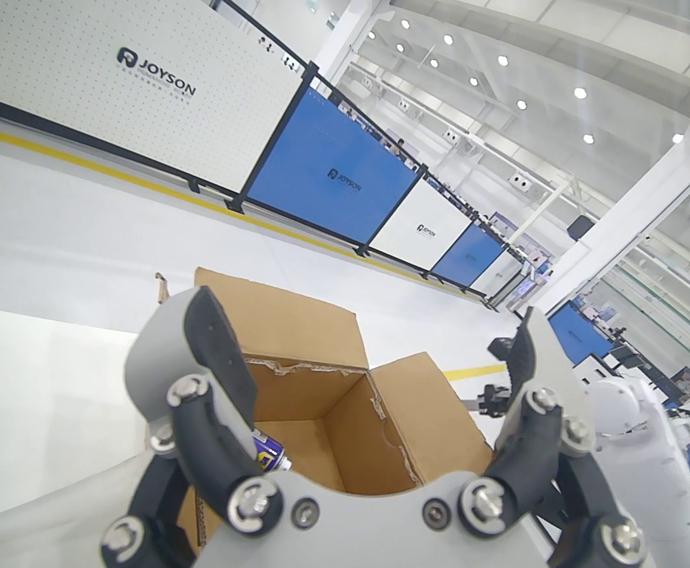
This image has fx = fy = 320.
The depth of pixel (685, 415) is 1348 millimeters.
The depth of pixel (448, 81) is 8443 millimeters.
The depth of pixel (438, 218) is 3728 millimeters.
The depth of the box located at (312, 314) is 546 millimeters.
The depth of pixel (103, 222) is 1546 millimeters.
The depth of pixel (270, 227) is 2657 millimeters.
